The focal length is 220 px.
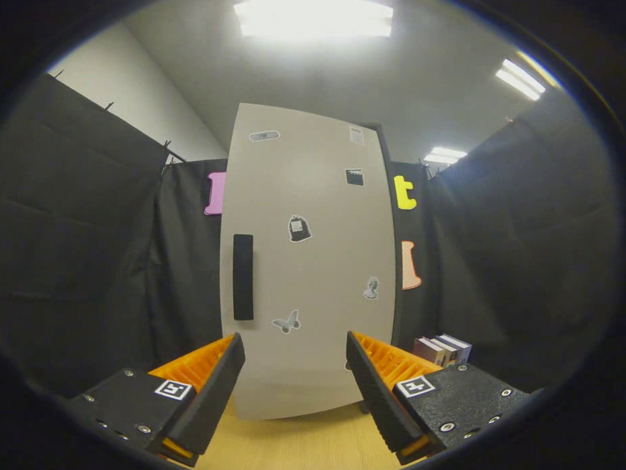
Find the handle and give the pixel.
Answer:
(243,277)

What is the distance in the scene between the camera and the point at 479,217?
36.77 inches

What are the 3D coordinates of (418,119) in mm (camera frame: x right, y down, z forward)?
(1362, -1671, 2201)

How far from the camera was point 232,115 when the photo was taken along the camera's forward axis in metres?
2.234

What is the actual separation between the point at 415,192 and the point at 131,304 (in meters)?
1.831

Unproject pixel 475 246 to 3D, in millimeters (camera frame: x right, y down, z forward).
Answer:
(872, 60, 949)

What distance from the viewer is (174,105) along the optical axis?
4.987 ft

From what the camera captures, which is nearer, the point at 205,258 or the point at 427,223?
the point at 205,258

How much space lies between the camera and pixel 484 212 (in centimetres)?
89.9

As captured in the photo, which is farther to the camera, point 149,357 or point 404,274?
point 404,274

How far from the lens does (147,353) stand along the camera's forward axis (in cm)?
70.2

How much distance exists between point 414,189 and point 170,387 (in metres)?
1.600

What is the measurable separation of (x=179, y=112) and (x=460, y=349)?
2.821 m

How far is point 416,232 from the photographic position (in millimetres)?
1260

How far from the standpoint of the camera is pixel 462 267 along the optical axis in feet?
3.335

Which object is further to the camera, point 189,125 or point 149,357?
point 189,125

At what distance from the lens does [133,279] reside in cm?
78.9

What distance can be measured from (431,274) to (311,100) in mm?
2290
